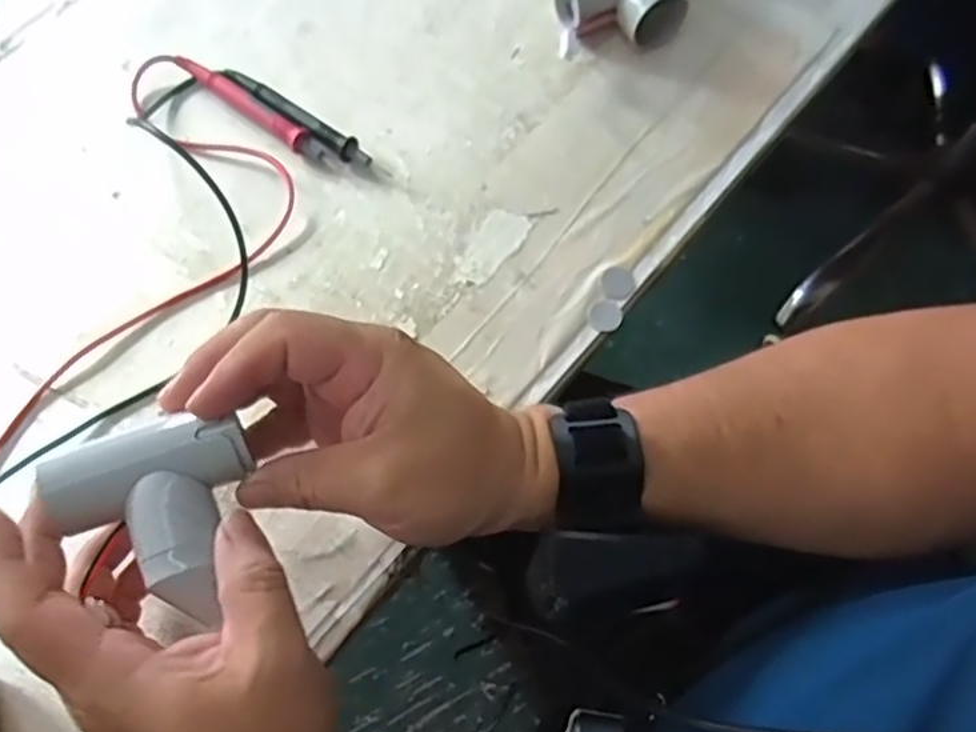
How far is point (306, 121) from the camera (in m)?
0.444
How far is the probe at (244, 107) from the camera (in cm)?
44.9
